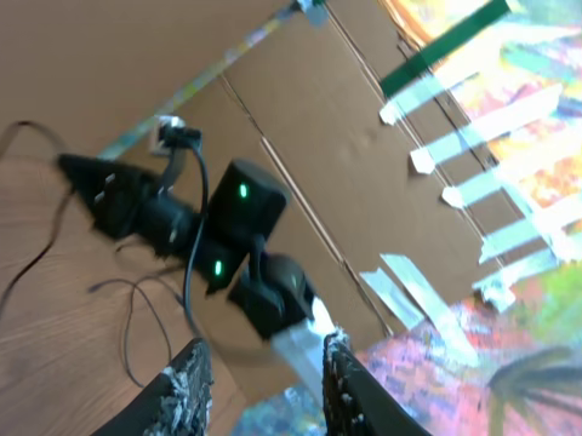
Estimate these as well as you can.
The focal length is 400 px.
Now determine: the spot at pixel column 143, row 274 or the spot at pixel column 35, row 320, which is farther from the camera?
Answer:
The spot at pixel column 143, row 274
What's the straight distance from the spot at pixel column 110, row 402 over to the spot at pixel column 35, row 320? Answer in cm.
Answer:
Approx. 20.5cm
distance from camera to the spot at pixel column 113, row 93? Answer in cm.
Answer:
Approx. 86.4cm
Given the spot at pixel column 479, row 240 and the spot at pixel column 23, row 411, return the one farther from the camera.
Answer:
The spot at pixel column 479, row 240
